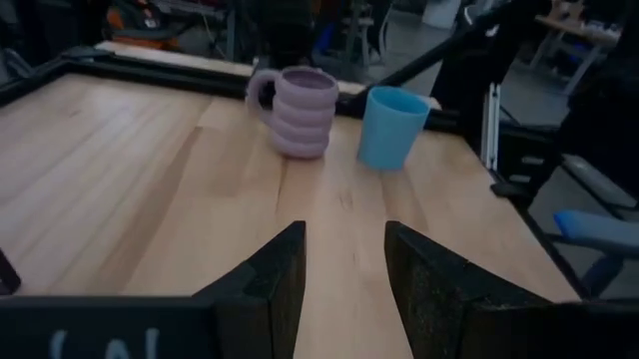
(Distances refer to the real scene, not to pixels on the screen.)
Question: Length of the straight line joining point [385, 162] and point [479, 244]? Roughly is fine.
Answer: 164 millimeters

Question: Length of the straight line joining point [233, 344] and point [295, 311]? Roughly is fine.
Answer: 45 millimeters

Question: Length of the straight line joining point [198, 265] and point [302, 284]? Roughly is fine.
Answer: 231 millimeters

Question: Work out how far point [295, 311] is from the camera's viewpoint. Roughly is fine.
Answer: 84 millimeters

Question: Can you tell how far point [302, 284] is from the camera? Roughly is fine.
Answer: 94 millimeters

